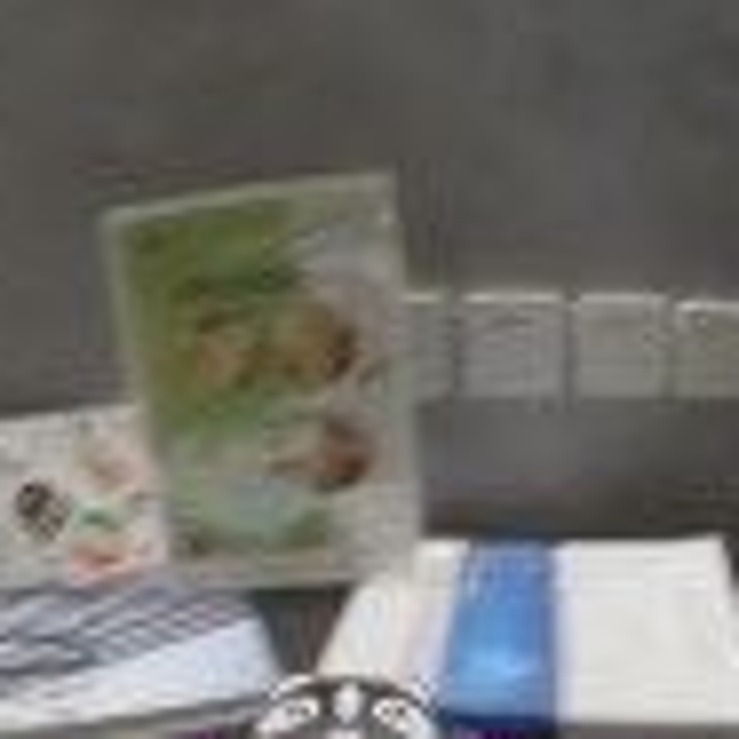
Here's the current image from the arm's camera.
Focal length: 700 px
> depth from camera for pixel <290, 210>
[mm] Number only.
497
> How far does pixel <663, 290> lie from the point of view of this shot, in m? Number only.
0.599
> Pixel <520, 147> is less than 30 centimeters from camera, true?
no
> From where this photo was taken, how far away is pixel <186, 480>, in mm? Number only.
539
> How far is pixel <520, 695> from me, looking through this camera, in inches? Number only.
15.0
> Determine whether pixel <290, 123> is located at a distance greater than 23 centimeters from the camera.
yes
